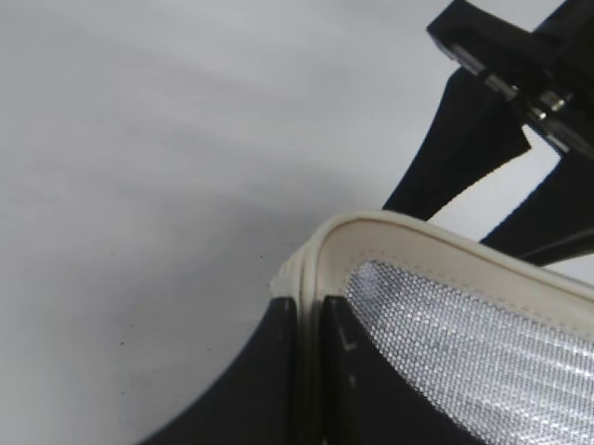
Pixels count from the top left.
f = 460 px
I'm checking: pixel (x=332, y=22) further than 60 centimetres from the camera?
nope
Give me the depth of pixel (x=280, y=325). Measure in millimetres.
I'd estimate 99 millimetres.
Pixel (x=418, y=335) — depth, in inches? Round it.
The depth is 6 inches.
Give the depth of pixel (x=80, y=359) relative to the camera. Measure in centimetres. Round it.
Maybe 25 centimetres.
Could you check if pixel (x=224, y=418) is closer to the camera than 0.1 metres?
yep
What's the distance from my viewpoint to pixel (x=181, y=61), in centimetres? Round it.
33 centimetres.
